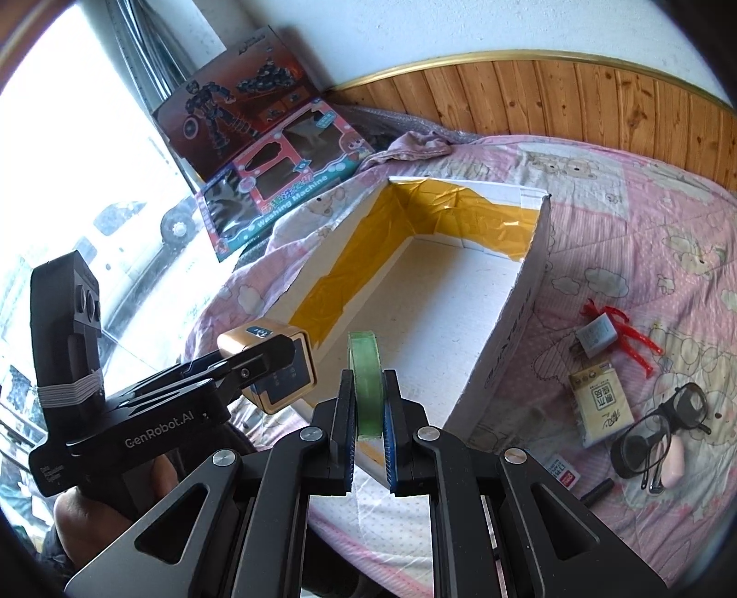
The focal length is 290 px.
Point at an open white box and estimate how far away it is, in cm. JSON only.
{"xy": [511, 322], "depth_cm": 21.4}
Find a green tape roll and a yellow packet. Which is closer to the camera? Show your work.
Green tape roll: at (364, 382), depth: about 10.6 cm
Yellow packet: at (599, 405), depth: about 18.1 cm
Depths: 10.6 < 18.1
Closer: green tape roll
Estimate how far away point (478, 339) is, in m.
0.31
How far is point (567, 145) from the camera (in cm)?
42.6
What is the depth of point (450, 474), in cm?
6.1
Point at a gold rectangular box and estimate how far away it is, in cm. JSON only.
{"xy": [295, 368], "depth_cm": 17.8}
